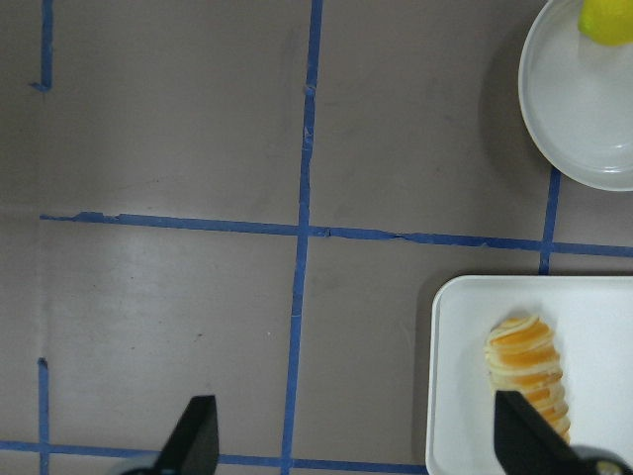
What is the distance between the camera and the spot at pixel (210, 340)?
0.455 metres
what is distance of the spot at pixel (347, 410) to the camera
0.465 metres
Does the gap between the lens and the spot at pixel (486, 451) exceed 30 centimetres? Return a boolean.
True
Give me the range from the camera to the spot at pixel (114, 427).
0.465 metres
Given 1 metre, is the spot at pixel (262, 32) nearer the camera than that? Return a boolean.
True
